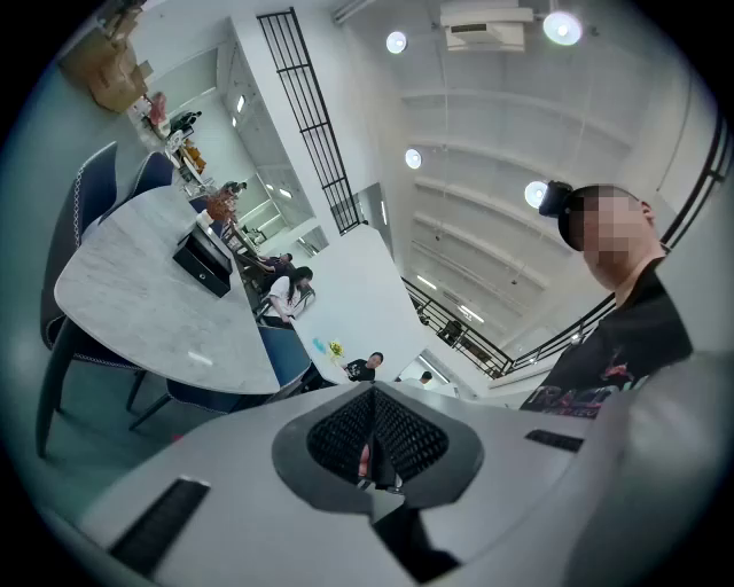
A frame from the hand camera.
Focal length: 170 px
(1) In this image, which is closer: the spot at <404, 157> or the spot at <291, 171>?
Solution: The spot at <291, 171>
(2) In this image, which is closer: the spot at <510, 339> or the spot at <469, 384>?
Solution: The spot at <469, 384>
(3) At what distance from the camera does the spot at <526, 292> appear?
Solution: 4.36 m
(4) Estimate the camera's range to the spot at <223, 182>.
Solution: 3.92 m
(5) In the actual world, the spot at <291, 171> is how far from the spot at <223, 182>?
Solution: 2.93 m
(6) Range to the spot at <493, 251>?
Solution: 4.54 m
